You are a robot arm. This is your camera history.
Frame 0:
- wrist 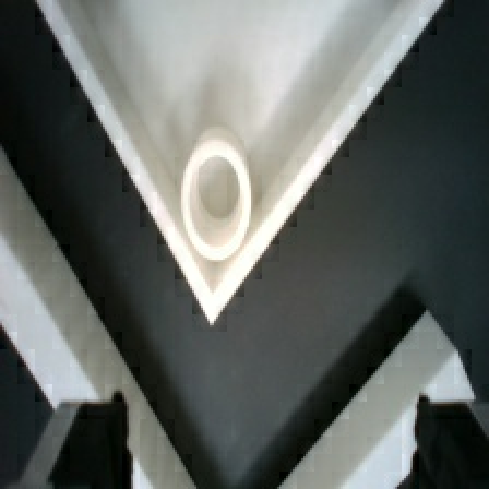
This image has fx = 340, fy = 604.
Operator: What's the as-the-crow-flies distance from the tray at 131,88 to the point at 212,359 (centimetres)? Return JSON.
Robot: {"answer_cm": 9.4}
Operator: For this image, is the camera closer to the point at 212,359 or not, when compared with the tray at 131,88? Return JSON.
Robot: {"answer": false}
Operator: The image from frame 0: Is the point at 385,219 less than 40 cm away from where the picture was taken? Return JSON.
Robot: {"answer": true}
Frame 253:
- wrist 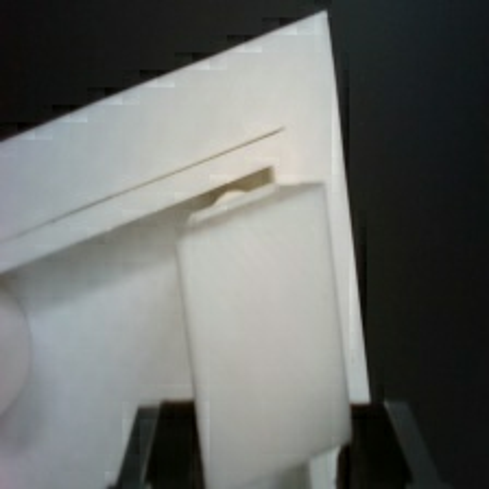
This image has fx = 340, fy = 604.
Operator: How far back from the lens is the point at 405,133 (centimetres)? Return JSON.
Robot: {"answer_cm": 16.0}
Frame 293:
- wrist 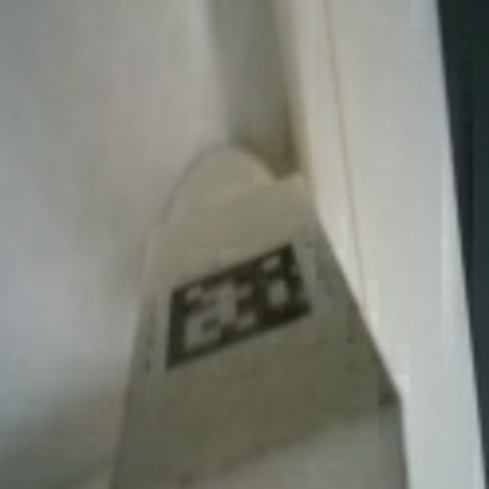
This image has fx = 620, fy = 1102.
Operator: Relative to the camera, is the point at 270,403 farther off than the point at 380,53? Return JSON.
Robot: {"answer": false}
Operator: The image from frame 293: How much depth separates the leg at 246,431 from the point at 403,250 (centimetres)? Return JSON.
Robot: {"answer_cm": 6.1}
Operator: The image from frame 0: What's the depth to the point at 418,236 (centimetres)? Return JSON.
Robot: {"answer_cm": 19.3}
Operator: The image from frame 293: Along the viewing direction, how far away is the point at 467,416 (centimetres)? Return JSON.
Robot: {"answer_cm": 13.5}
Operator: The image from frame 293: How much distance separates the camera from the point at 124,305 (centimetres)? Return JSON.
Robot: {"answer_cm": 15.0}
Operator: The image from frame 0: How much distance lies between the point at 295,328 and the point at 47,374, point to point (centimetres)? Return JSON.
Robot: {"answer_cm": 13.0}
